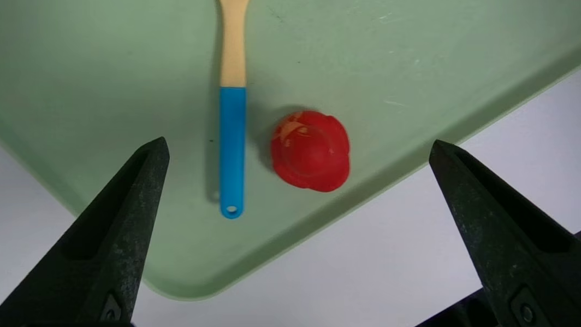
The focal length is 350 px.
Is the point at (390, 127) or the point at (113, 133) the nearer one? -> the point at (113, 133)
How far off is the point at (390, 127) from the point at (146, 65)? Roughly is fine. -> 0.15 metres
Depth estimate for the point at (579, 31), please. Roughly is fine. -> 0.23 metres
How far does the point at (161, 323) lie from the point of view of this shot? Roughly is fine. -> 0.25 metres
